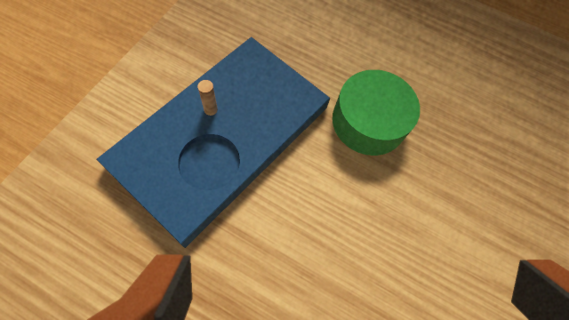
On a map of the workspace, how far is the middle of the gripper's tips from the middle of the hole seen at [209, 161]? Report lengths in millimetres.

101

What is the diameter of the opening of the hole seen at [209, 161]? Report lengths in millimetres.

39

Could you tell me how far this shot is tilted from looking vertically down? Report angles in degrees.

23

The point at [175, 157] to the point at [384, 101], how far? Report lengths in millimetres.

141

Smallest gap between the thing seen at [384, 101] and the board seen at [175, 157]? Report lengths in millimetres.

5

